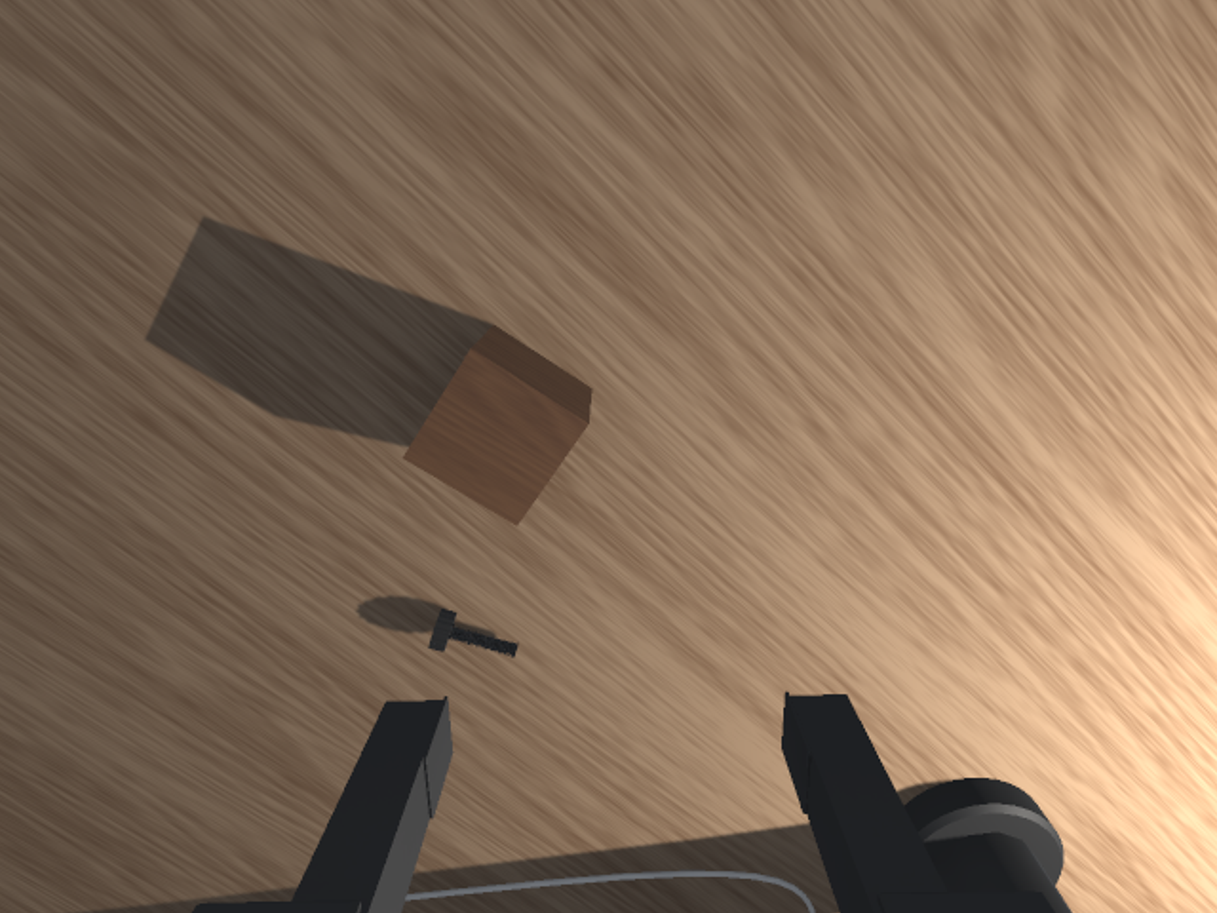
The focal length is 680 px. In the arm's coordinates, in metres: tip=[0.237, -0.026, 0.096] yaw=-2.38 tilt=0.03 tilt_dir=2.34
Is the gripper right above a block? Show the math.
Block: at (502, 425)
Where the gripper would land: (612, 415)
Gap right in the picture: about -0.041 m
Gap up in the picture: about 0.012 m
Picture right, in the arm's axes = (cos(yaw), sin(yaw)) = (cos(-2.38), sin(-2.38)) = (-0.724, -0.690)
Picture up, in the arm's axes = (-sin(yaw), cos(yaw)) = (0.690, -0.724)
Move = gap right * picture right + gap up * picture up = -0.041 * (-0.724, -0.690) + 0.012 * (0.690, -0.724) = (0.038, 0.020) m
Target = tip + move = (0.237, -0.026) + (0.038, 0.020) = (0.275, -0.006) m
Length of the move = sqrt(0.038^2 + 0.020^2) = 0.043 m
Lined up (within 0.02 m)? 0.043 >= 0.02, so no
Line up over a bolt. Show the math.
Bolt: at (466, 636)
Where the gripper would land: (612, 415)
Gap right in the picture: about -0.072 m
Gap up in the picture: about -0.106 m
Picture right, in the arm's axes = (cos(yaw), sin(yaw)) = (cos(-2.38), sin(-2.38)) = (-0.724, -0.690)
Picture up, in the arm's axes = (-sin(yaw), cos(yaw)) = (0.690, -0.724)
Move = gap right * picture right + gap up * picture up = -0.072 * (-0.724, -0.690) + (-0.106) * (0.690, -0.724) = (-0.021, 0.126) m
Target = tip + move = (0.237, -0.026) + (-0.021, 0.126) = (0.216, 0.100) m
Length of the move = sqrt((-0.021)^2 + 0.126^2) = 0.128 m
Lined up to begin with (within 0.02 m)? 0.128 >= 0.02, so no
